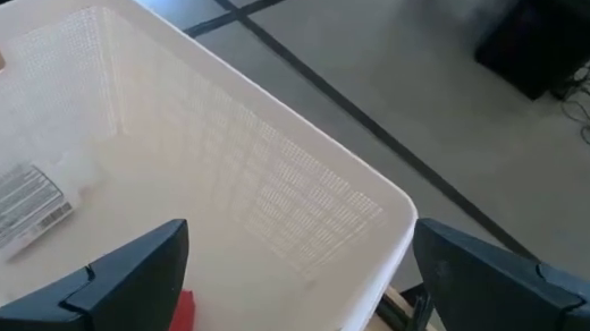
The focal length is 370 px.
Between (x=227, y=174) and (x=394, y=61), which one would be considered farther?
(x=394, y=61)

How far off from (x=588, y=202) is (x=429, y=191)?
0.975m

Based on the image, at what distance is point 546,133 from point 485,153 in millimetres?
550

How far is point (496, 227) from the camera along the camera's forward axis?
183.1 centimetres

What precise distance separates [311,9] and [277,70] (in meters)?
0.668

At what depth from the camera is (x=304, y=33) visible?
227.8 centimetres

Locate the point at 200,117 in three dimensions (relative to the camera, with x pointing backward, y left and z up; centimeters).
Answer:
(-36.9, 9.5, 4.8)

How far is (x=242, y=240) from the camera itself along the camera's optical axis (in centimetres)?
44.6

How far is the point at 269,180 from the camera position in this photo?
0.366m

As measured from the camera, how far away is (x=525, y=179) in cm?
206.0

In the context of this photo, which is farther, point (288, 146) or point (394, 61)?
point (394, 61)

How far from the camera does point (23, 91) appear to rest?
1.098ft

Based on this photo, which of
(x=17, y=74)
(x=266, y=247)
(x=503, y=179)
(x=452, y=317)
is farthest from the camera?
(x=503, y=179)

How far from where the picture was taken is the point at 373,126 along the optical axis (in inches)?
78.17

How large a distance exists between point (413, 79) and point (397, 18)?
0.600 metres

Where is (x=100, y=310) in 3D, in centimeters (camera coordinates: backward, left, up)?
(-6.0, 3.3, -2.4)

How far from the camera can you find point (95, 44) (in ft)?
1.213

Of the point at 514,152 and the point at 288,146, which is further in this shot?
the point at 514,152

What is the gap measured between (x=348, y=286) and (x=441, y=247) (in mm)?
258

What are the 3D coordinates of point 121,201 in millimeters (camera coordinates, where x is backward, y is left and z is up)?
(-431, 207, -43)

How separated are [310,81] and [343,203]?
1.807 metres

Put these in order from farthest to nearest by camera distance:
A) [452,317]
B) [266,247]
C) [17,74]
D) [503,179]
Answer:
[503,179]
[266,247]
[17,74]
[452,317]

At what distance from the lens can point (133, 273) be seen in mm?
70
